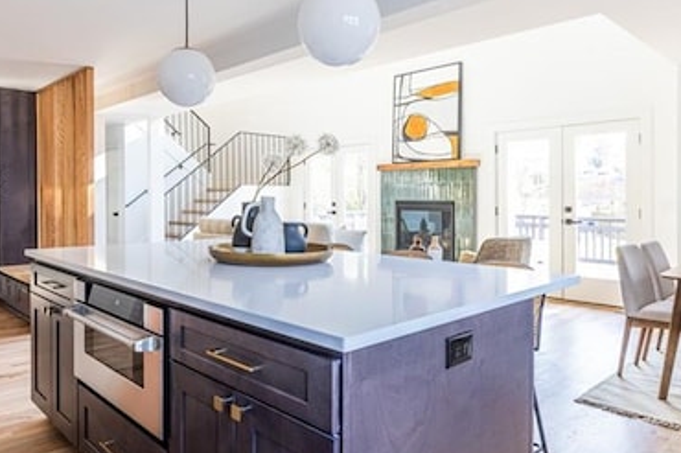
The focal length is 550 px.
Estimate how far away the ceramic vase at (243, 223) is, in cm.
230.3
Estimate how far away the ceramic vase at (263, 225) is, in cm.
218.6
